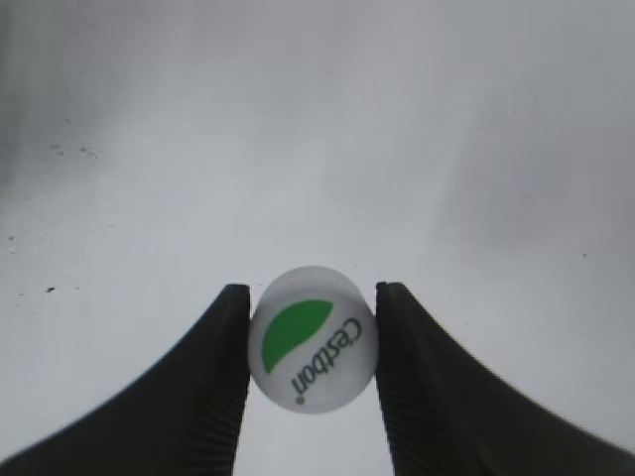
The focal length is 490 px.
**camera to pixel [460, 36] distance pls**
Approx. 16.4 centimetres.

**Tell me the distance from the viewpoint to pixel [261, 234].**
Approx. 18.8 centimetres.

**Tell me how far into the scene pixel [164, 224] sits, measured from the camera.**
Approx. 19.5 centimetres.

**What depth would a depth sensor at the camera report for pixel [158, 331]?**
Approx. 20.3 centimetres.

